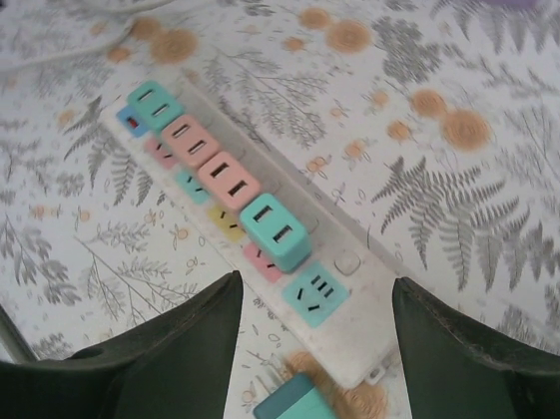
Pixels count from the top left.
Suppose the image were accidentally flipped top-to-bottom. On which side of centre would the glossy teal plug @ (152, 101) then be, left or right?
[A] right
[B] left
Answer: [B] left
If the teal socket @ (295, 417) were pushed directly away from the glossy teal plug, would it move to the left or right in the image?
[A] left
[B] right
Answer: [B] right
